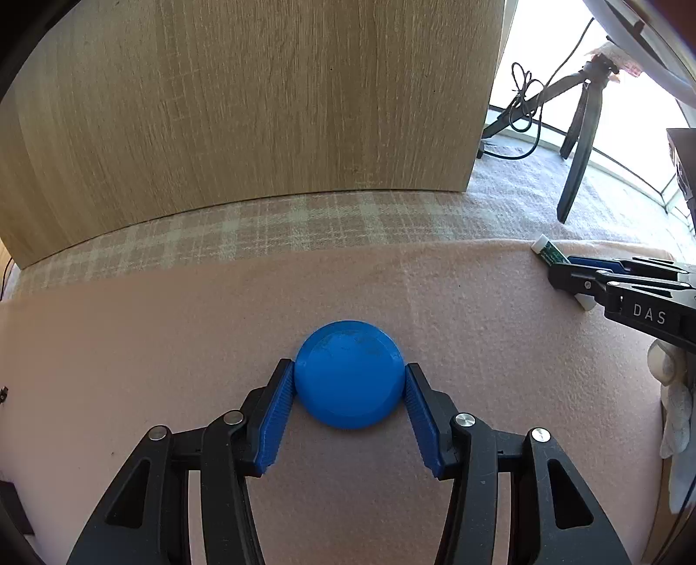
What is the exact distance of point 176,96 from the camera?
102 mm

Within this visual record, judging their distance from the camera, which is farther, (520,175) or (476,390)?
(520,175)

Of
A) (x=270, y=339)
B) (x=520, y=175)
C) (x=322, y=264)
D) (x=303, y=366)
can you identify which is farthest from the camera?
(x=520, y=175)

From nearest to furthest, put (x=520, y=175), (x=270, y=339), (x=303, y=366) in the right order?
(x=303, y=366) < (x=270, y=339) < (x=520, y=175)

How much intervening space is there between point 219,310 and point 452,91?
198 mm

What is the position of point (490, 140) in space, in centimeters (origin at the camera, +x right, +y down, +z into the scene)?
(16.7, -18.6, 24.8)

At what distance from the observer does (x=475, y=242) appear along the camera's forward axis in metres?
0.165

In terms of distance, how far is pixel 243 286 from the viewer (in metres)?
0.145

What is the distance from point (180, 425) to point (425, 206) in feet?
0.686

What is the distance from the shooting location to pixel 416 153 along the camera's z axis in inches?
6.44

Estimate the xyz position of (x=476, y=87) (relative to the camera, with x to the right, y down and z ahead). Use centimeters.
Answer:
(8.4, -13.8, 12.1)

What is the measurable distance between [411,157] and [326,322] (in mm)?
127

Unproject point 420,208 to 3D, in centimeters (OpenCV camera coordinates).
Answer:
(5.1, -6.3, 18.1)

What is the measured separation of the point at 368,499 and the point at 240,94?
0.739 feet

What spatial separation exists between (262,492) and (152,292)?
13.6 cm

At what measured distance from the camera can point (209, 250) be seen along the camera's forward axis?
0.157 m

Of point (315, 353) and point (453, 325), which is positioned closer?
point (315, 353)

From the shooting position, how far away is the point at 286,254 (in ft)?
0.509

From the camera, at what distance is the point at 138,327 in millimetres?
129

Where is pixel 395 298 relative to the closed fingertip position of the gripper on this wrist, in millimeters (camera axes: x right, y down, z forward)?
(25, -34, 15)

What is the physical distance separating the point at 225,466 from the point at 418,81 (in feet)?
0.659

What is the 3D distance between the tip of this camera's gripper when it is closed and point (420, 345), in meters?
0.038

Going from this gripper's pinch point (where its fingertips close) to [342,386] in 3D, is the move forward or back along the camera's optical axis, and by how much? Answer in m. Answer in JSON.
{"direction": "back", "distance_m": 0.025}

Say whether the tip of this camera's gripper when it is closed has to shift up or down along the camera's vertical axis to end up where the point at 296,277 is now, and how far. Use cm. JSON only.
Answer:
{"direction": "up", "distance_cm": 4.6}

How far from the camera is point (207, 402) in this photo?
114mm

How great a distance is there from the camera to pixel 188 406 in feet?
0.366
